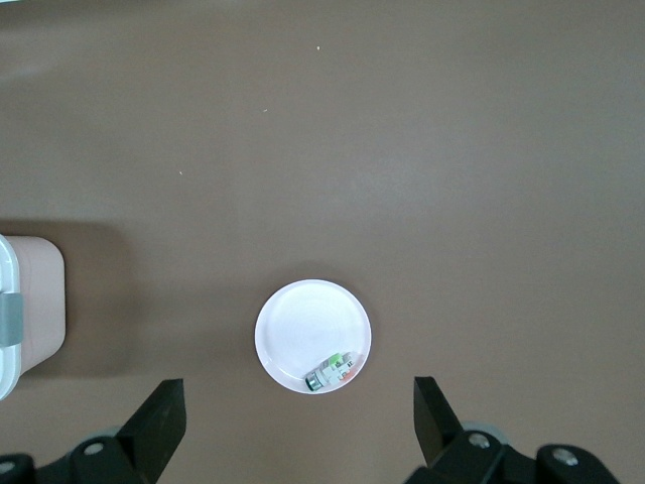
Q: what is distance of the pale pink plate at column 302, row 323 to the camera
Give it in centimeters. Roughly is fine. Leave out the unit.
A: 63
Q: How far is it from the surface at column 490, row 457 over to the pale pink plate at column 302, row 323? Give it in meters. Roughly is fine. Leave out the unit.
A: 0.55
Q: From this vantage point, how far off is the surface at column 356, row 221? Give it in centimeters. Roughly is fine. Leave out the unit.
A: 63
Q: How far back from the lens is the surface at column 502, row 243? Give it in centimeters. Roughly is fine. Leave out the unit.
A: 63
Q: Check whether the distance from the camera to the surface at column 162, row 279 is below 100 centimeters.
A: yes
